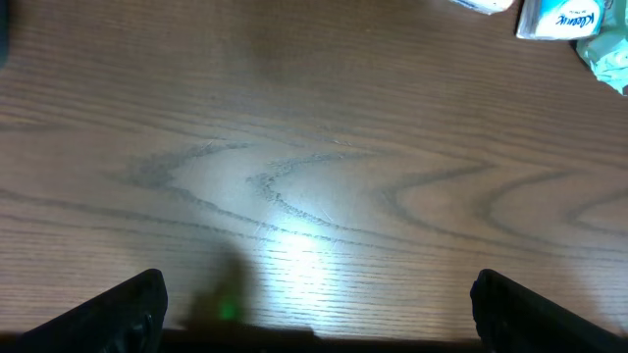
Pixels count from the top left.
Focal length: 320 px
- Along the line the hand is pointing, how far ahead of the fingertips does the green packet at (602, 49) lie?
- Roughly 180 mm
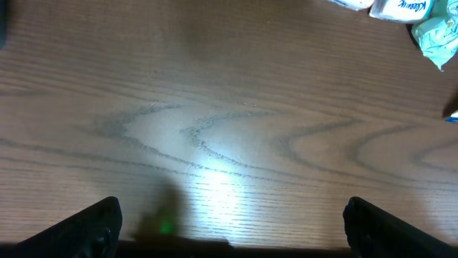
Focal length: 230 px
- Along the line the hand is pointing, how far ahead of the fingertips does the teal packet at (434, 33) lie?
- Roughly 189 mm
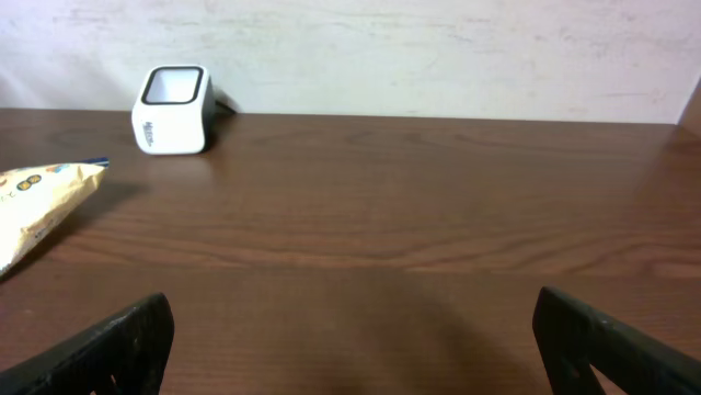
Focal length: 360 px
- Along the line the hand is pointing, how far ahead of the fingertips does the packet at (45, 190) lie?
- Roughly 224 mm
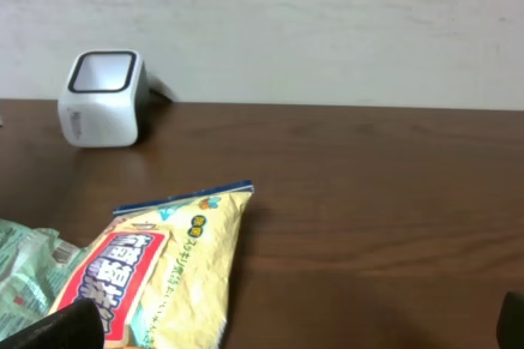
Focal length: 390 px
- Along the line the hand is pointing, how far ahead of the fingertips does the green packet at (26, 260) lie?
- Roughly 150 mm
